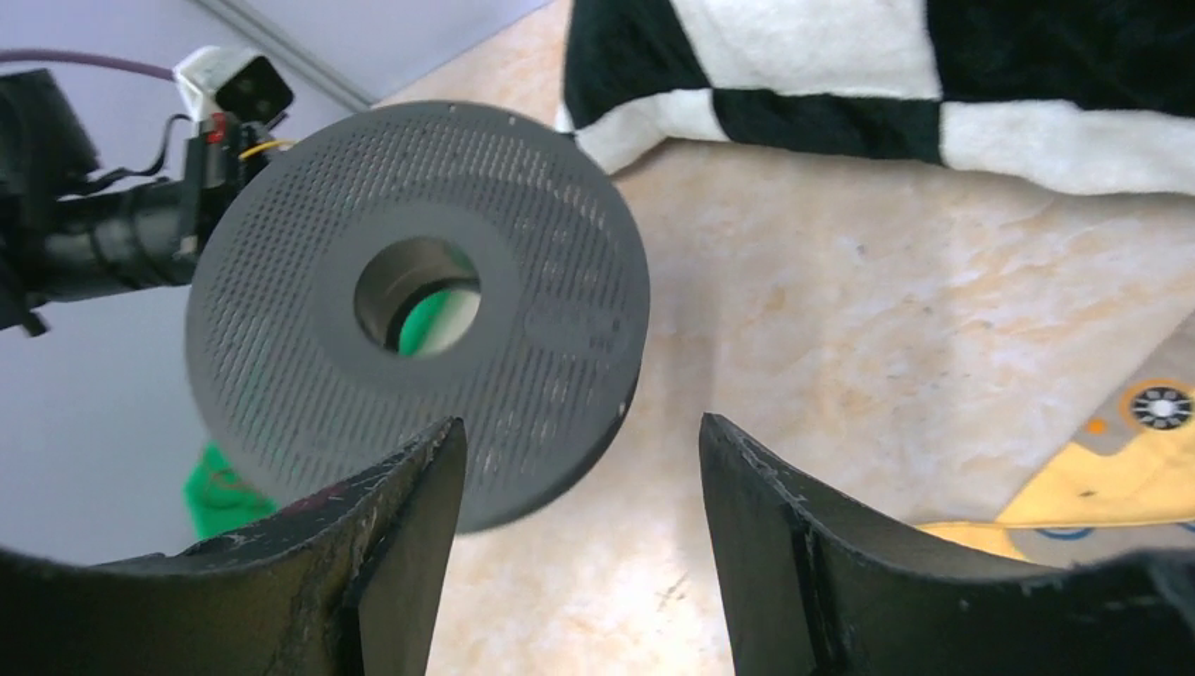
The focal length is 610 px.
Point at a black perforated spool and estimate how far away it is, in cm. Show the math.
Location: (454, 175)
Edges: (194, 276), (643, 344)
Size in the image = √((643 − 194)² + (344 − 276)²) = 454 px
Physical size ≈ 19.7 cm
Distance from the camera = focal length × physical size ÷ size in the image = 610 × 19.7 ÷ 454 = 26.5 cm
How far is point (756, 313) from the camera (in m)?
0.390
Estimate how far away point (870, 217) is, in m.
0.365
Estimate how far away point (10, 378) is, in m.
0.633
